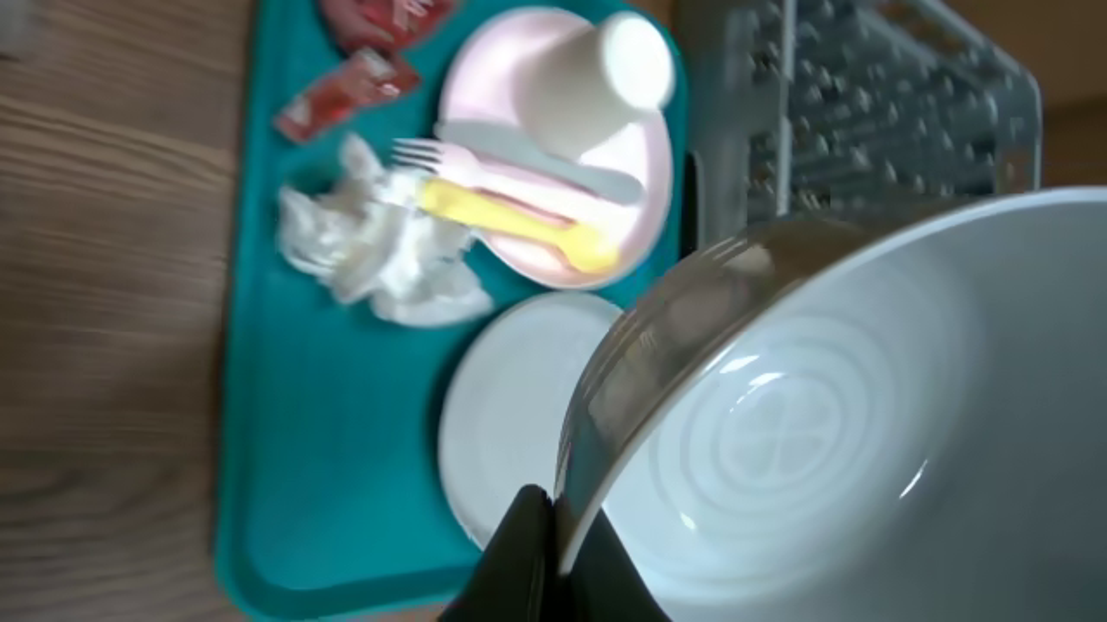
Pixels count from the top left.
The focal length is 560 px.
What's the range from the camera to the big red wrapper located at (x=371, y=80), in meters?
0.304m.
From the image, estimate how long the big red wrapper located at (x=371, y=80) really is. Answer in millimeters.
79mm.
